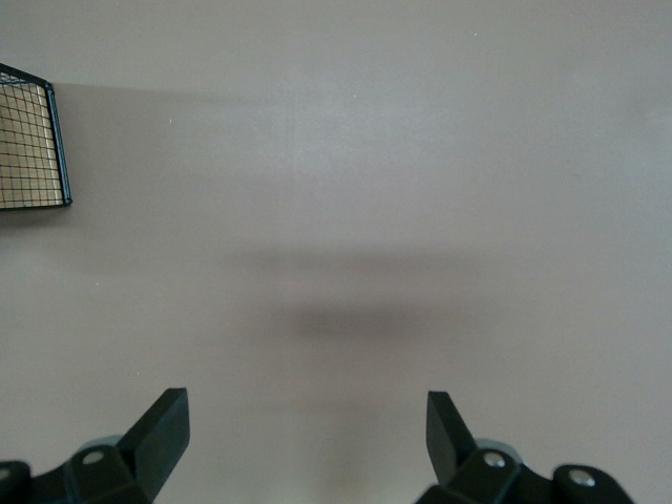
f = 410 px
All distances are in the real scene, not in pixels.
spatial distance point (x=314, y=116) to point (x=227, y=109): 0.111 metres
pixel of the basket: (x=32, y=146)
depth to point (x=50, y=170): 0.518 metres
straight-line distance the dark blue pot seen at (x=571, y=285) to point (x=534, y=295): no dark blue pot in view
